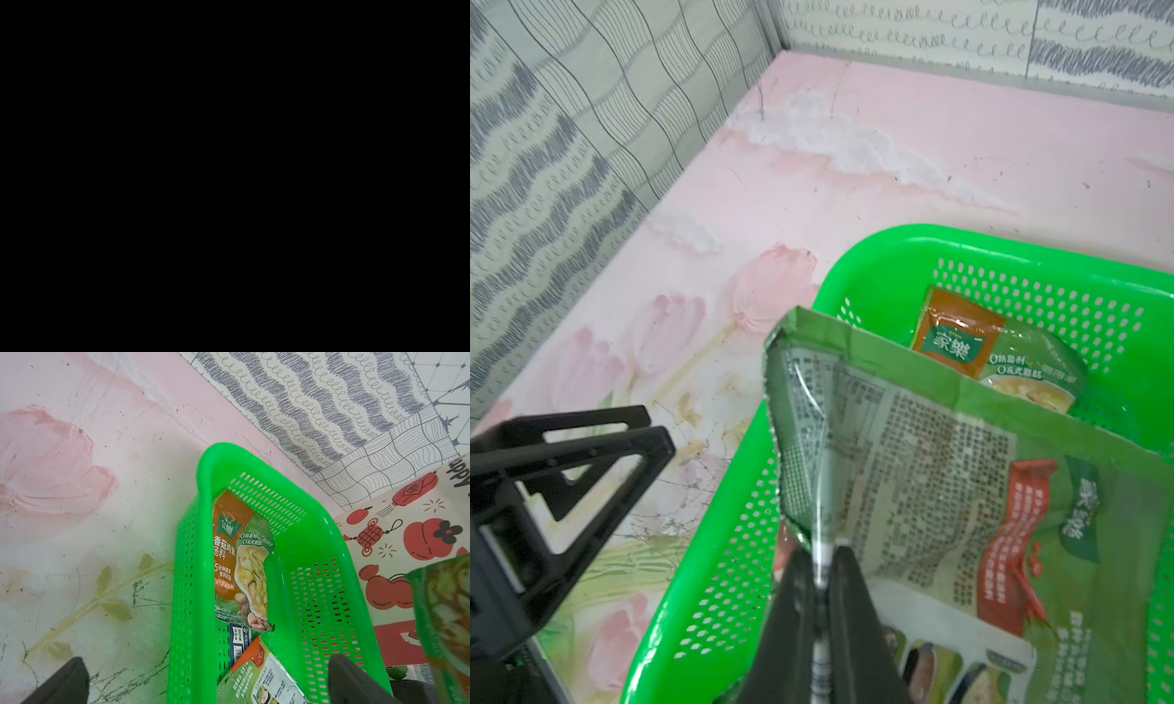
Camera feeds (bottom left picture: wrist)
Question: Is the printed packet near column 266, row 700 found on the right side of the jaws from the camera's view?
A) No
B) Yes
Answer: B

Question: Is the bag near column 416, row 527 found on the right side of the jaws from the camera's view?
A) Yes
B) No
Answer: A

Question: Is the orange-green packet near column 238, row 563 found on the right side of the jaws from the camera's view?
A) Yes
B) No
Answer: A

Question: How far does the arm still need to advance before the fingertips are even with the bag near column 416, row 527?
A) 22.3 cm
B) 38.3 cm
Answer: A

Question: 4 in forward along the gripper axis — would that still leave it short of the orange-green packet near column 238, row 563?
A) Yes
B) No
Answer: A

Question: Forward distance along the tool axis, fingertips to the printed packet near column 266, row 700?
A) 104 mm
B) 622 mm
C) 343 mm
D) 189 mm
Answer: A

